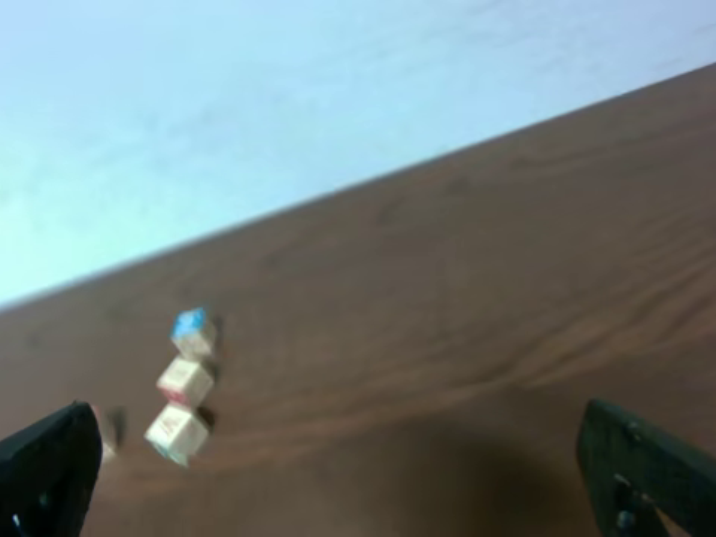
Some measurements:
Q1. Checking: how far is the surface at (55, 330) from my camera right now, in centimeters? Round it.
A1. It's about 56 cm away.

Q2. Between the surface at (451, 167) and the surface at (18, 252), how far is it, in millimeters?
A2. I'd say 561 mm.

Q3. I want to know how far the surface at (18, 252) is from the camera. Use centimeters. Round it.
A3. Somewhere near 60 cm.

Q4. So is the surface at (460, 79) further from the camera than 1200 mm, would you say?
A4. No

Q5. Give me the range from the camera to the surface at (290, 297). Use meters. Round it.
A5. Roughly 0.48 m.

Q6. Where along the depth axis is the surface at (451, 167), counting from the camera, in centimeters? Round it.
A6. Close to 59 cm.

